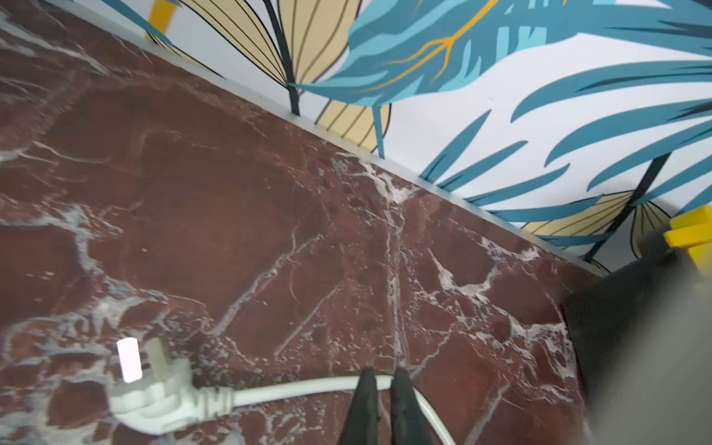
How far does the camera sit from the surface at (66, 181) (m)? 0.231 m.
i need the depth for the plug at (152, 396)
Answer in m. 0.169 m.
Which would the camera see as farther away: the surface at (587, 437) or the surface at (619, 248)? The surface at (619, 248).
How far from the plug at (152, 396) is the surface at (587, 437) (m)? 0.333 m.
Length of the straight line joining the surface at (619, 248) and the surface at (60, 12) (m)? 0.667 m.
Compute the depth of the surface at (582, 442) in camera coordinates. Answer in m. 0.266 m.
